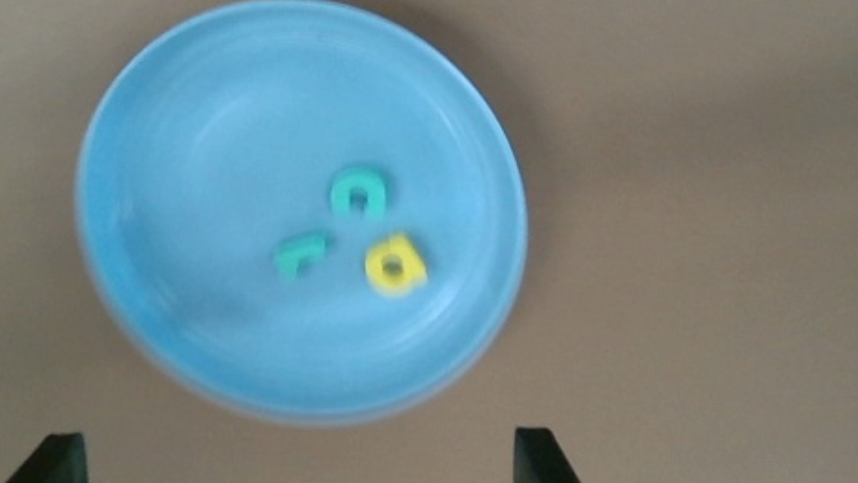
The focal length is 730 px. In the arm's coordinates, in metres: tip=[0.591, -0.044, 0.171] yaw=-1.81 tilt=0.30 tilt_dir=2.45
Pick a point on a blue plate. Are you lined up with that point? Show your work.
Blue plate: pixel (179, 260)
Where the gripper would land: (376, 184)
Error right in the picture ≈ -0.093 m
Error up in the picture ≈ -0.040 m
Picture right, in the arm's axes = (cos(yaw), sin(yaw)) = (cos(-1.81), sin(-1.81)) = (-0.237, -0.972)
Picture up, in the arm's axes = (-sin(yaw), cos(yaw)) = (0.972, -0.237)
Move = error right × picture right + error up × picture up = -0.093 × (-0.237, -0.972) + (-0.040) × (0.972, -0.237) = (-0.017, 0.100) m
New position = tip + move = (0.591, -0.044) + (-0.017, 0.100) = (0.574, 0.056) m
Distance to move = √((-0.017)² + 0.100²) = 0.101 m
Lined up (within 0.02 m)? 0.101 ≥ 0.02, so no
